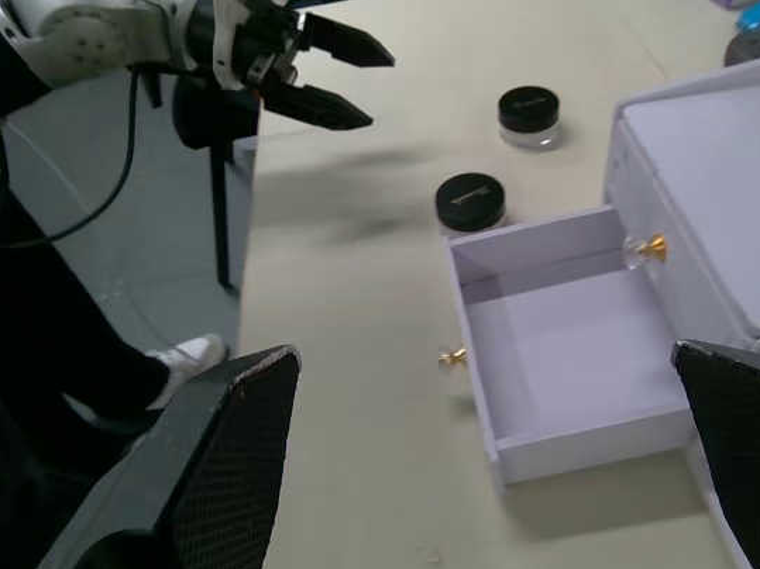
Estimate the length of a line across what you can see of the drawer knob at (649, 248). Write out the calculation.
Physical size ≈ 2.1 cm
Edge pixels: (623, 254), (666, 245)
Apparent size = √((666 − 623)² + (254 − 245)²) = 44 px
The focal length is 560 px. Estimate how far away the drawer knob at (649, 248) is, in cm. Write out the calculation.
Depth = focal length × physical size ÷ apparent size = 560 × 2.1 ÷ 44 = 26.7 cm
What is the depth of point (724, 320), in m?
0.22
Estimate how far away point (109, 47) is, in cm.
36.6
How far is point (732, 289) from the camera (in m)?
0.22
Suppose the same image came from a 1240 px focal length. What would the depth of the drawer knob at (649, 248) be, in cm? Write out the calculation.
Depth = focal length × physical size ÷ apparent size = 1240 × 2.1 ÷ 44 = 59.2 cm
